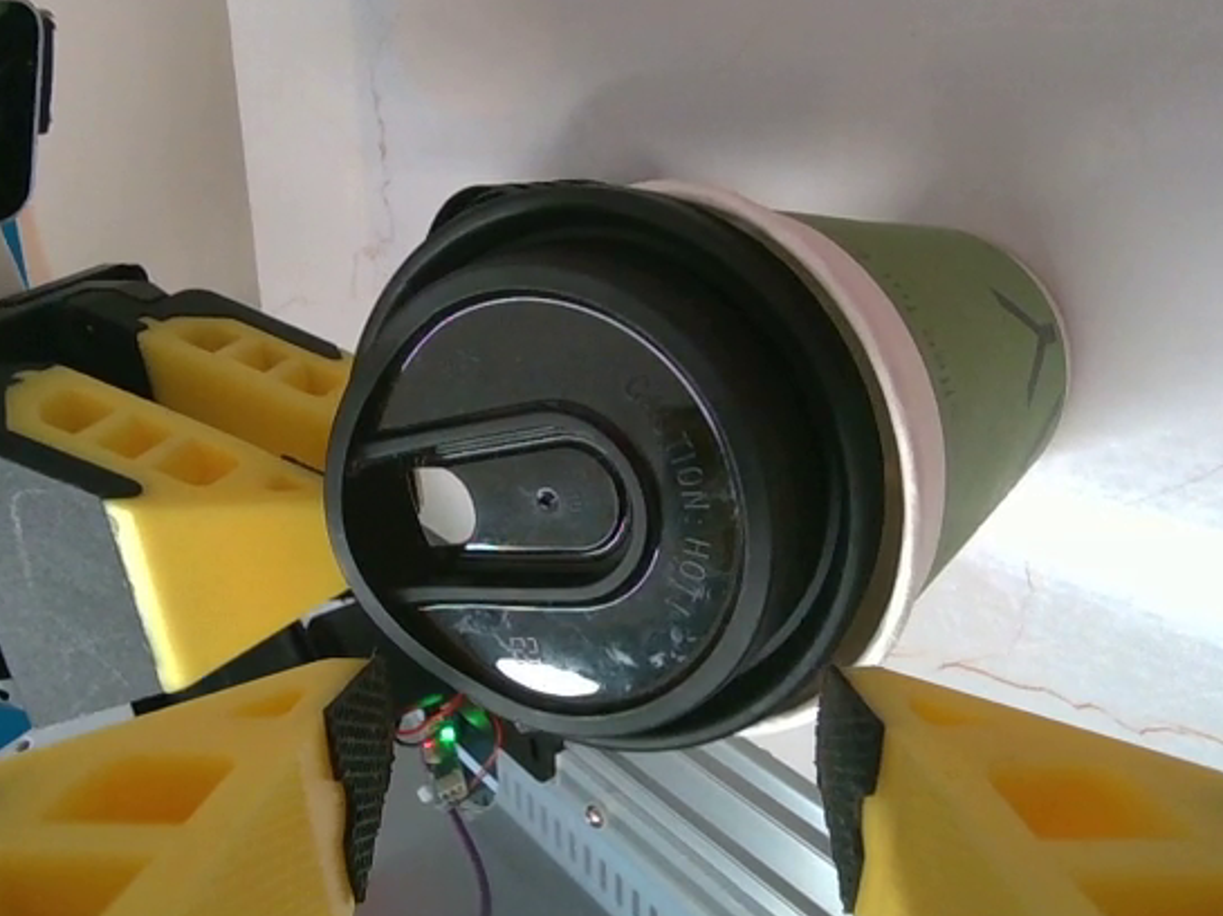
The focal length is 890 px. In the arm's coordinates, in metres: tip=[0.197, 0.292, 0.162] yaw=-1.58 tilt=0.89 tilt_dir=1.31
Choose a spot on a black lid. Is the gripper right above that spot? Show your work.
Black lid: pixel (633, 387)
Going straight down, the gripper lands at: (775, 618)
Offset right in the image ≈ -0.016 m
Offset up in the image ≈ 0.028 m
Image right, in the arm's axes = (cos(yaw), sin(yaw)) = (cos(-1.58), sin(-1.58)) = (-0.009, -1.000)
Image up, in the arm's axes = (-sin(yaw), cos(yaw)) = (1.000, -0.009)
Move = offset right * image right + offset up * image up = -0.016 * (-0.009, -1.000) + 0.028 * (1.000, -0.009) = (0.028, 0.016) m
Goal = tip + move = (0.197, 0.292) + (0.028, 0.016) = (0.225, 0.308) m
Length of the move = sqrt(0.028^2 + 0.016^2) = 0.032 m
Lined up (within 0.02 m)? 0.032 >= 0.02, so no
